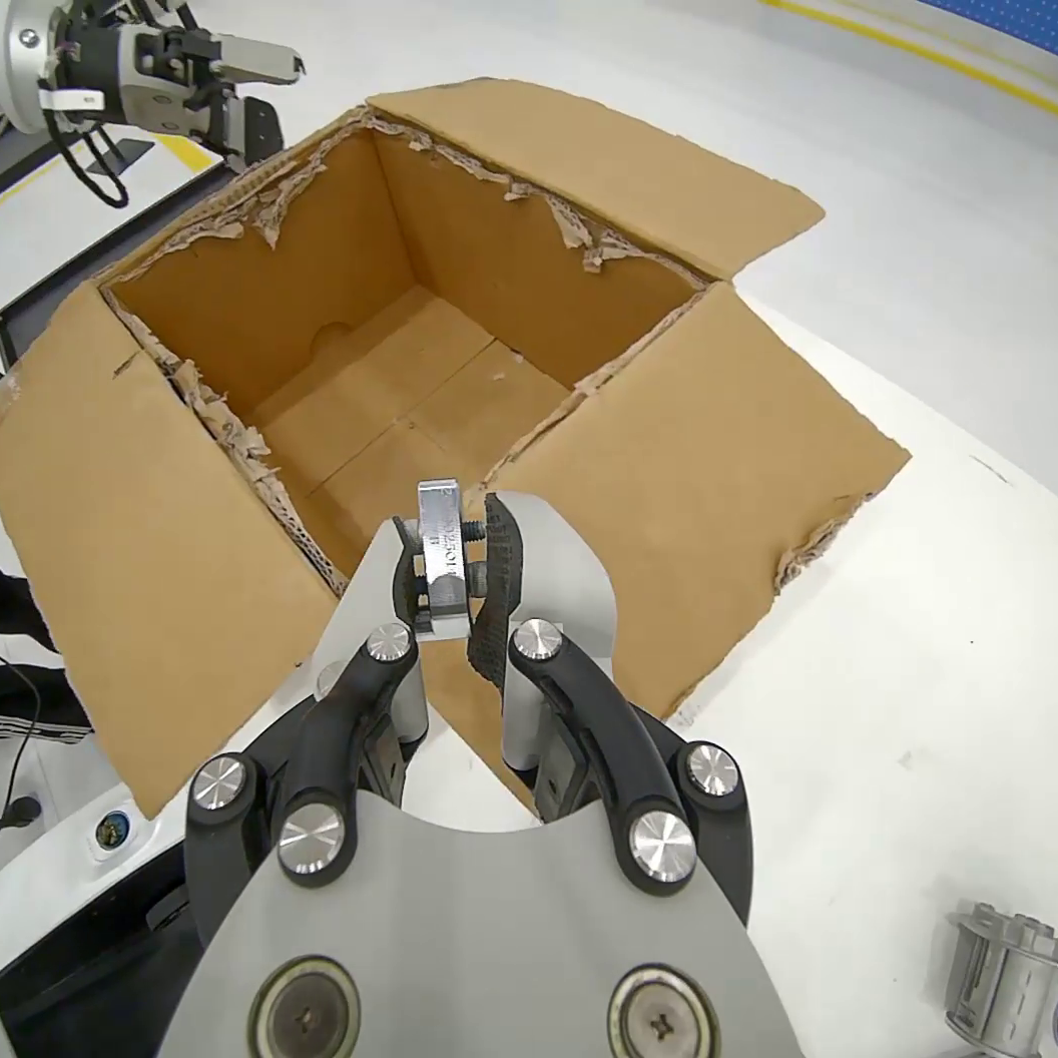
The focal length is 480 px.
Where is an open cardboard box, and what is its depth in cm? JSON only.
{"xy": [693, 471], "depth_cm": 20.9}
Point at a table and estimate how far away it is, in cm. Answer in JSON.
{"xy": [994, 652], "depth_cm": 29.0}
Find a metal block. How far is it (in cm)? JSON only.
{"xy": [441, 559], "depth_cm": 11.6}
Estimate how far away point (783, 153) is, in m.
1.540
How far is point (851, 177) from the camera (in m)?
1.460
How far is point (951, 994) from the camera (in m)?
0.223
